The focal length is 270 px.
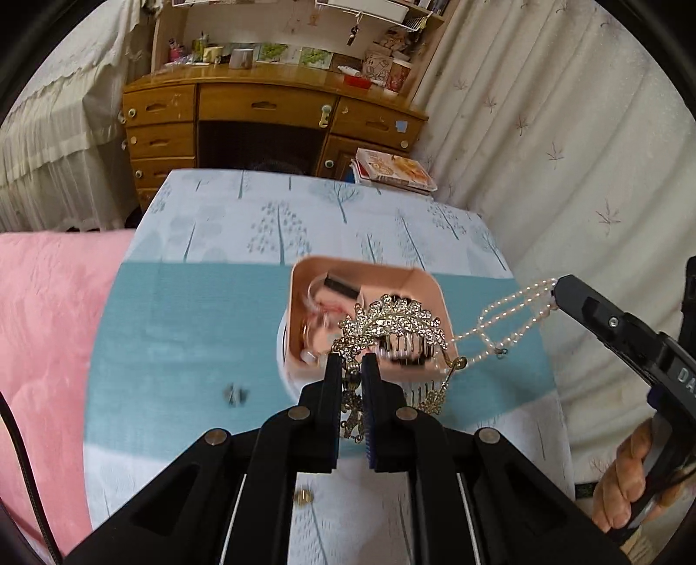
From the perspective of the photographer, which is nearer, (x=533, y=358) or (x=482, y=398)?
(x=482, y=398)

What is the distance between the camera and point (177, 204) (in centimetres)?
33.4

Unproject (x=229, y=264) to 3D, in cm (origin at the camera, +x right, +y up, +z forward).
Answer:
(-14.3, 3.7, 30.5)

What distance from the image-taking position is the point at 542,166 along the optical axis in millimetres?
447

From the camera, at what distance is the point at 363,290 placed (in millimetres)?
335

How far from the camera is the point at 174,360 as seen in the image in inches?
8.84

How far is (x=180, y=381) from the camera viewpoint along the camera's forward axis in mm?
216

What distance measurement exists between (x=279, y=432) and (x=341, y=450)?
0.19 m

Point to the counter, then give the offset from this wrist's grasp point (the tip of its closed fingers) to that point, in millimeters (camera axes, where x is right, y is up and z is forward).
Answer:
(174, 321), offset (-186, 6, 115)

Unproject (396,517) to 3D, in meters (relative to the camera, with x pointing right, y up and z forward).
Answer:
(0.050, -0.222, 0.194)

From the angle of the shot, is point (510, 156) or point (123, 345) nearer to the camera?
point (123, 345)

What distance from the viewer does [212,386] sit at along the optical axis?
0.737 feet

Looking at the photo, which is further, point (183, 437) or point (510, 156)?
point (510, 156)

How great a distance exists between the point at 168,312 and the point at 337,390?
0.816ft

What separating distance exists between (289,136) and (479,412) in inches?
40.58

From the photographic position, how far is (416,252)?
414 mm

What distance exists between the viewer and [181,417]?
19.8cm

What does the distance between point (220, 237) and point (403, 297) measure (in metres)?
0.25
